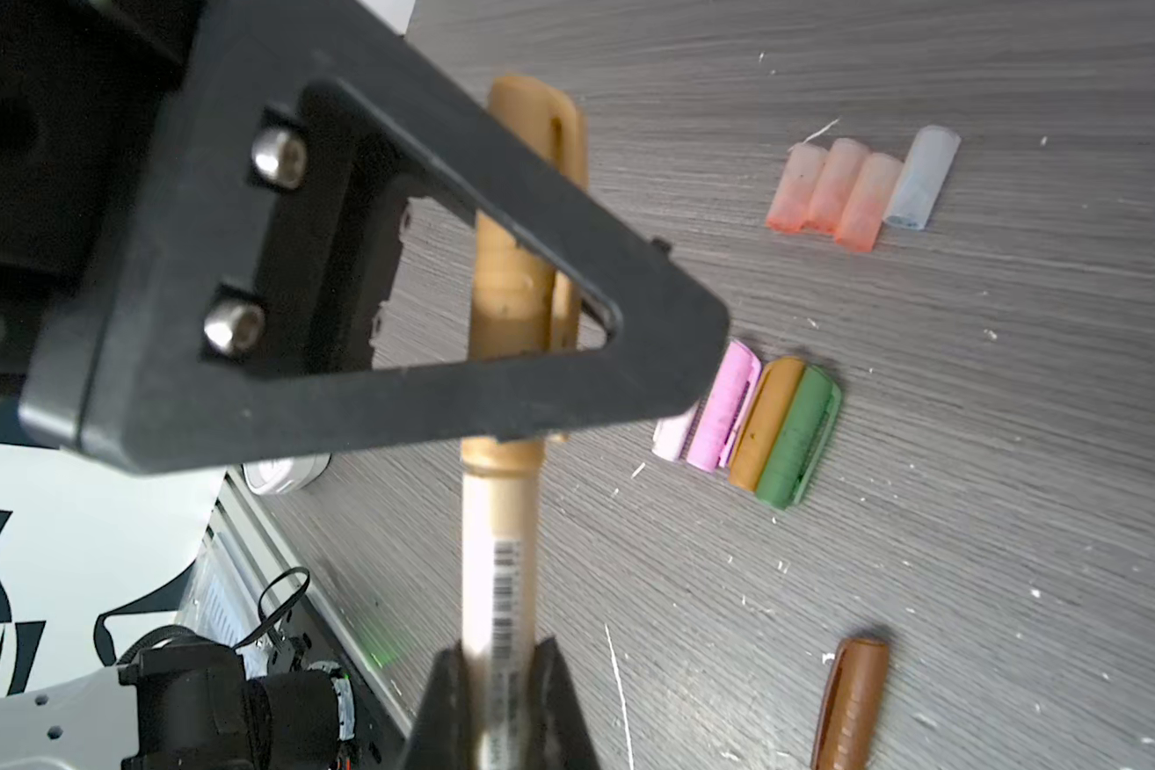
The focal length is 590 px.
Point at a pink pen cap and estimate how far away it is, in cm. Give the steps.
Location: (741, 367)
Opposite edges: (699, 468), (748, 349)
Apparent size = √((748 - 699)² + (468 - 349)²) = 129 px
Physical size ≈ 5.6 cm
Distance = focal length · physical size / apparent size = 590 · 5.6 / 129 = 25.6 cm
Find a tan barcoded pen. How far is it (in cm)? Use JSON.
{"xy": [525, 301], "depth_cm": 8.2}
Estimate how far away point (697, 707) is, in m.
0.262
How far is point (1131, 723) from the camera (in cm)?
17.6
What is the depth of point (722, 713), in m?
0.255
